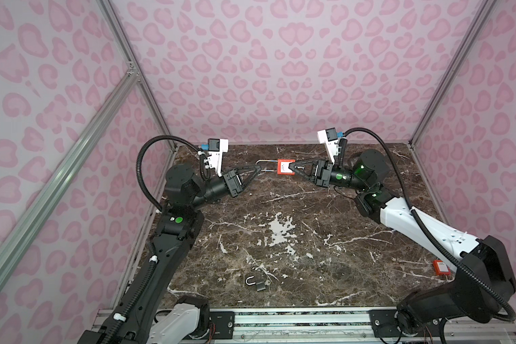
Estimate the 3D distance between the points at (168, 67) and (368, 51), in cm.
75.3
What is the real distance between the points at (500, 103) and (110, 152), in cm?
126.7
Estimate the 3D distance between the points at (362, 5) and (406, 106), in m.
0.485
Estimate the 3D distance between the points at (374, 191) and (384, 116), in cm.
66.7
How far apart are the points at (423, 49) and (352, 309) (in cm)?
93.1
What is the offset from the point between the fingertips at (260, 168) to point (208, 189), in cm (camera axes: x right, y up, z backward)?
-11.6, -4.8, 6.4
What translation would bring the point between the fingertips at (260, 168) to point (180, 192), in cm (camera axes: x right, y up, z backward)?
-14.8, -4.6, 15.2
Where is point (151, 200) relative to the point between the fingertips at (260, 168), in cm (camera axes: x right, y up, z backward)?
-22.3, -6.8, 11.5
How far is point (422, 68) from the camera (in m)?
0.980
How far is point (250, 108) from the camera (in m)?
1.114
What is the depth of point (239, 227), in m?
0.953
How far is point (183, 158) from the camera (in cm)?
118.4
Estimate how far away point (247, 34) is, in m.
0.888
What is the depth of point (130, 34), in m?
0.874
